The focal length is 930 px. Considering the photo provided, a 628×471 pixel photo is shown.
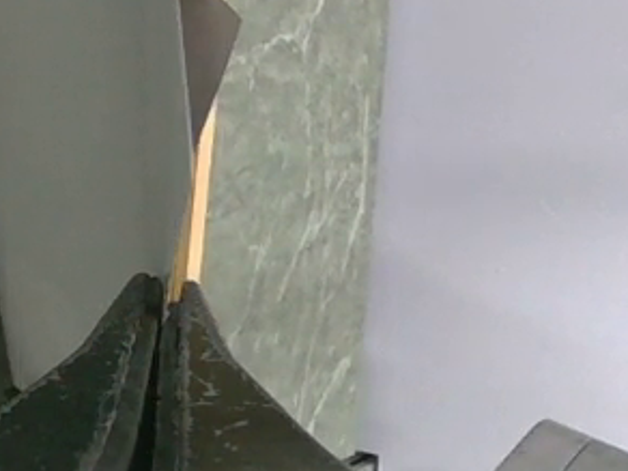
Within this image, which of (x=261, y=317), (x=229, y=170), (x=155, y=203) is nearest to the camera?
(x=155, y=203)

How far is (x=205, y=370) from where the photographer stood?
10.1cm

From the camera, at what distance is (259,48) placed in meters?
0.601

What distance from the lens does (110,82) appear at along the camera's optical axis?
192 millimetres

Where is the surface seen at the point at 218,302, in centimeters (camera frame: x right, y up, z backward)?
(-6.0, -4.1, -57.3)

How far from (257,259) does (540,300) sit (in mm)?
303

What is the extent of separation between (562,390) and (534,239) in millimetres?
127

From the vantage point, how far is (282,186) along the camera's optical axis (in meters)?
0.651

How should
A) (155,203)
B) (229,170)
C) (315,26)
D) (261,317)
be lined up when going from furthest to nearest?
(315,26) → (261,317) → (229,170) → (155,203)

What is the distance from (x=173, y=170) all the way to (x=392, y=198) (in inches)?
27.21

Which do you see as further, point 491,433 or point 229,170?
point 491,433

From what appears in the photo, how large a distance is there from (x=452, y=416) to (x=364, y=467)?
0.090 meters

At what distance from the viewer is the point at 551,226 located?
0.815 m

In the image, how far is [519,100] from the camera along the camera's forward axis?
32.56 inches

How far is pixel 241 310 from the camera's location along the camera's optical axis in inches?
23.77

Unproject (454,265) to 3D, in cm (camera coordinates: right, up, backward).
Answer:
(12.2, -2.6, -84.5)

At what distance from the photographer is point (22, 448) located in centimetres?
7.8

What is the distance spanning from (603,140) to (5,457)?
777 mm

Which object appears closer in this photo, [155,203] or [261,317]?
[155,203]

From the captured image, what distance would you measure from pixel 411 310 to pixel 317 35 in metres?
0.289

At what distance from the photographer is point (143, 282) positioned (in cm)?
13.8

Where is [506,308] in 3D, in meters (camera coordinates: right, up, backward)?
(0.162, -0.062, -0.826)
